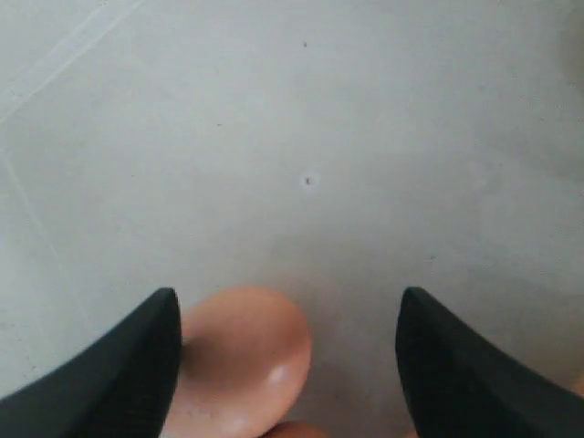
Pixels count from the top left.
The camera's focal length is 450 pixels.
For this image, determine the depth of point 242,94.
0.167 meters.
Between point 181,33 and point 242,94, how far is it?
0.036 meters.
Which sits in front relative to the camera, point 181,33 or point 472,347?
Point 472,347.
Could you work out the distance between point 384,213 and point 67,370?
0.104 meters.
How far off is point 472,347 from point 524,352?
0.062 meters.
